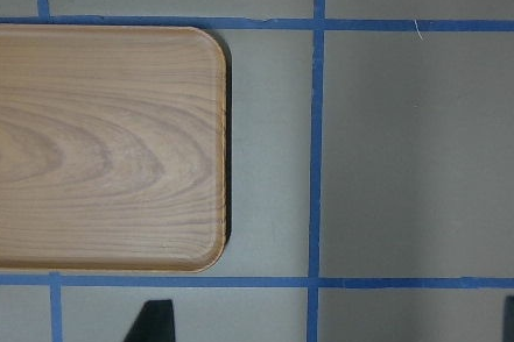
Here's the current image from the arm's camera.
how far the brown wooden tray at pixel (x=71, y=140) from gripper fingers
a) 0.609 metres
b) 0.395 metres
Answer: b) 0.395 metres
